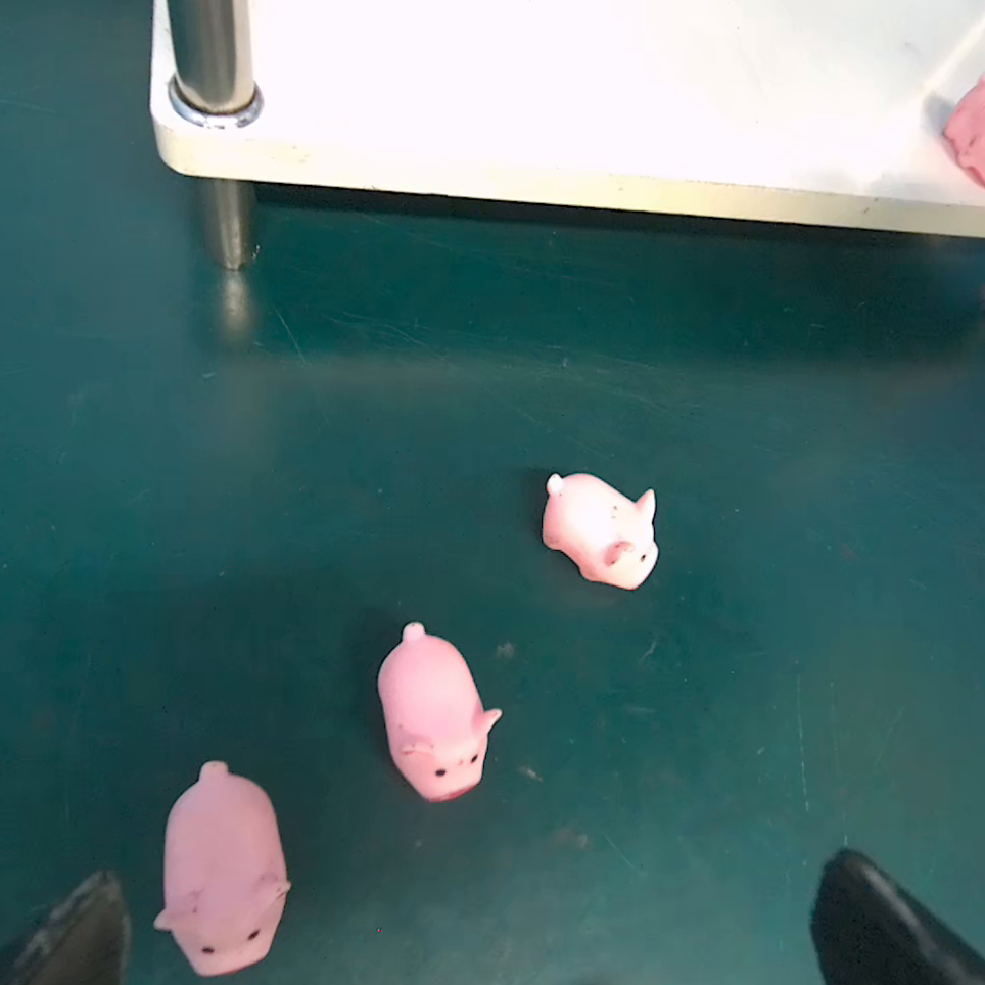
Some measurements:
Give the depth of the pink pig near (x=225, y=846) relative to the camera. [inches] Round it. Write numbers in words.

Seven inches.

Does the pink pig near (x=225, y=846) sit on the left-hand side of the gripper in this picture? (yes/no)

Yes.

